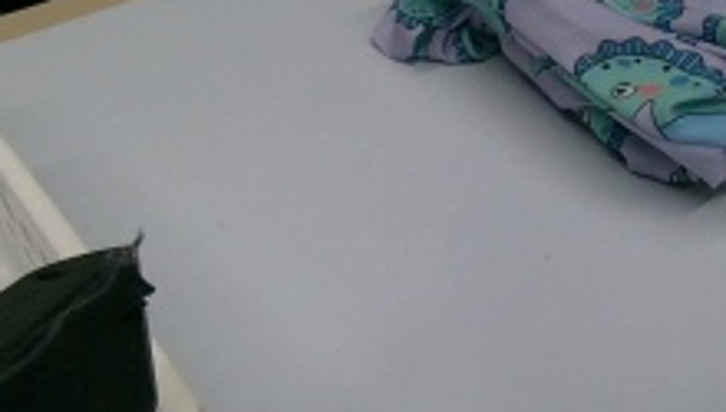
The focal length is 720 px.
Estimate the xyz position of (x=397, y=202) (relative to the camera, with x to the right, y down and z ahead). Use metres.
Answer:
(0.013, -0.001, 0.265)

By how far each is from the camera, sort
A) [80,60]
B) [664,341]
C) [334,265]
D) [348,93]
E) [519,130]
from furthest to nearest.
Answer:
[80,60] → [348,93] → [519,130] → [334,265] → [664,341]

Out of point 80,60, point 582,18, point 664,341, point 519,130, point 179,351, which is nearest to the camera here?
point 664,341

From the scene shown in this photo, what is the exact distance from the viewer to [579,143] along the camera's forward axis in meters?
0.28

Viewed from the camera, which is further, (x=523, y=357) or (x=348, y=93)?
(x=348, y=93)

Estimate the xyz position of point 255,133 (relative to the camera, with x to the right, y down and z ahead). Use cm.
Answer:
(-4.4, -3.0, 31.4)

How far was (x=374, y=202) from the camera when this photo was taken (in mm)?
267

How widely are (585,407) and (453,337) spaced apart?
4.4 cm

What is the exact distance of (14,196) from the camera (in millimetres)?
170

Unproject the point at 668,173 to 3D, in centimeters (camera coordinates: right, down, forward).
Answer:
(11.0, -1.2, 24.8)

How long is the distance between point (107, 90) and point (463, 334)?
23.1 cm

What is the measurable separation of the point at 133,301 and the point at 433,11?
0.27 m

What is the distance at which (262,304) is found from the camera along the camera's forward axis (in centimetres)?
23.2

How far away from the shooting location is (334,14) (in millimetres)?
400

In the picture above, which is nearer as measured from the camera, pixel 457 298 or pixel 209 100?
pixel 457 298

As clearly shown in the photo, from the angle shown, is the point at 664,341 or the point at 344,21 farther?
the point at 344,21

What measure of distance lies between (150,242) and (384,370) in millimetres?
107

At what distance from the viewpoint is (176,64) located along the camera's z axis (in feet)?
1.23

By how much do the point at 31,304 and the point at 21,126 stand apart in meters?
0.29

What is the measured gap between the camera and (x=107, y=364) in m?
0.09

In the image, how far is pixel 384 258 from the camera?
24.1cm

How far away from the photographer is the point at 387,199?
26.7 cm

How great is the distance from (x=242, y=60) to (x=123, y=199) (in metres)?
0.11
